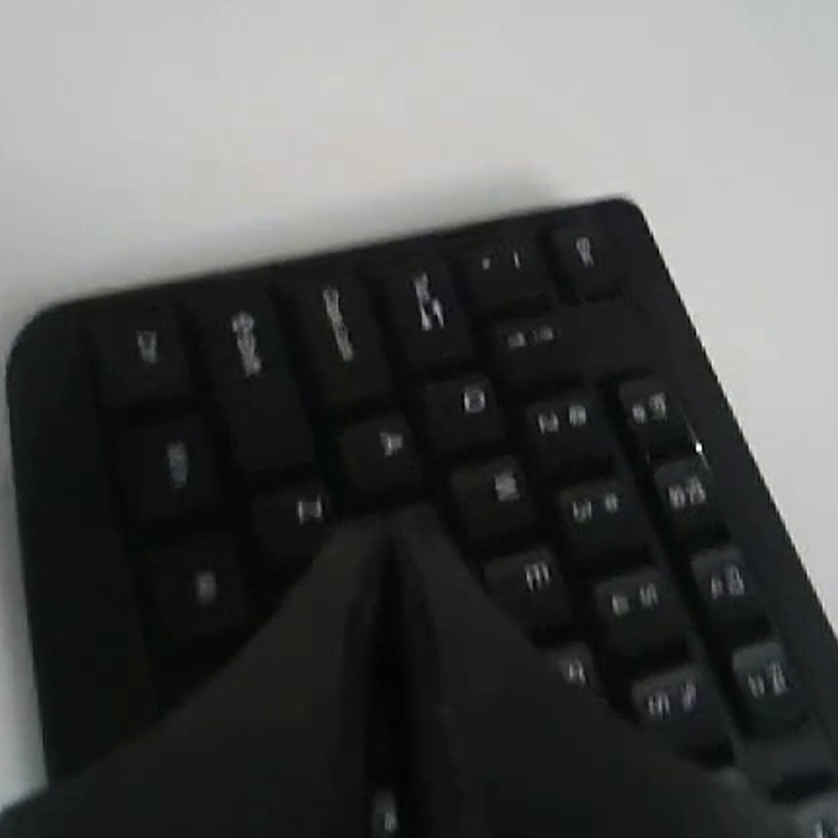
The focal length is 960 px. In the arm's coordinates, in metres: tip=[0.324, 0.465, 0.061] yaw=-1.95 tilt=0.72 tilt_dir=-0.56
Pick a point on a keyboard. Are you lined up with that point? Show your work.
Keyboard: at (506, 370)
Going straight down, the gripper lands at: (319, 665)
Offset right in the picture ≈ 0.034 m
Offset up in the picture ≈ 0.058 m
Picture right, in the arm's axes = (cos(yaw), sin(yaw)) = (cos(-1.95), sin(-1.95)) = (-0.370, -0.929)
Picture up, in the arm's axes = (-sin(yaw), cos(yaw)) = (0.929, -0.370)
Move = offset right × picture right + offset up × picture up = 0.034 × (-0.370, -0.929) + 0.058 × (0.929, -0.370) = (0.041, -0.053) m
New position = tip + move = (0.324, 0.465) + (0.041, -0.053) = (0.365, 0.412) m
Length of the move = √(0.041² + (-0.053)²) = 0.067 m
Lined up (within 0.02 m)? 0.067 ≥ 0.02, so no
